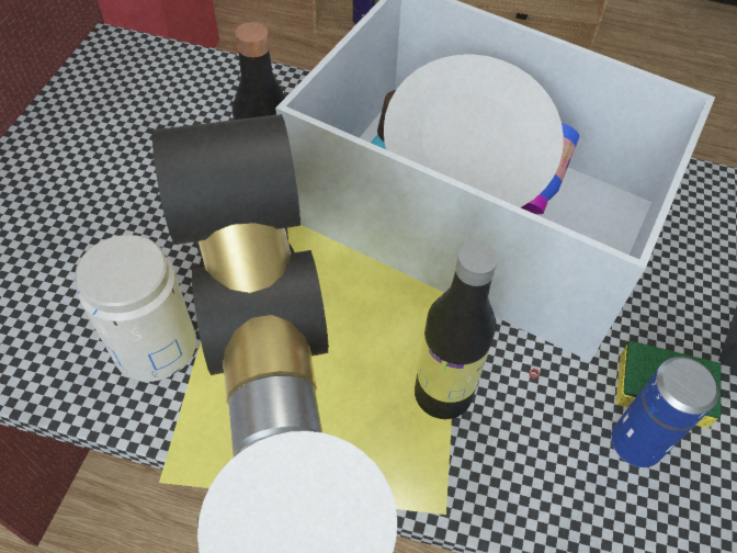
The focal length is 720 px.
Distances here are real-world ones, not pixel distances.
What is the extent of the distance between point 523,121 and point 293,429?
0.483 meters

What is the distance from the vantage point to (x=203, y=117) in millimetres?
940

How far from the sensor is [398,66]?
3.051 feet

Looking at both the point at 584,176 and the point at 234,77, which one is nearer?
the point at 584,176

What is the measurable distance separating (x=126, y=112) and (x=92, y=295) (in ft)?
1.332

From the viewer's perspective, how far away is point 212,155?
455 mm

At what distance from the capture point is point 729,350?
729 mm

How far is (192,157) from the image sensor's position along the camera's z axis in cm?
45.4

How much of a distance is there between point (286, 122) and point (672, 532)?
53.7cm

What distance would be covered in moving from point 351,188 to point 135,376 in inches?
11.17

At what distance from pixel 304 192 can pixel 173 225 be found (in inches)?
13.32

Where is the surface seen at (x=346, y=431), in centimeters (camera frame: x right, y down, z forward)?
(-2.2, 15.1, 69.7)

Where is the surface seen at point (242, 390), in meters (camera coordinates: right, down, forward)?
(-0.079, 0.072, 0.458)

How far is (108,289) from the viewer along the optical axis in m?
0.618

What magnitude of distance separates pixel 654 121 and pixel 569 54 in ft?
0.401

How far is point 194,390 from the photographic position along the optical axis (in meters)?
0.719

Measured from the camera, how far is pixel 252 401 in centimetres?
44.9

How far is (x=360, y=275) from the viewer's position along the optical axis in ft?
2.635

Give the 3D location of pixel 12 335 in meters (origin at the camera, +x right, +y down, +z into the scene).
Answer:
(-0.362, 0.060, 0.750)
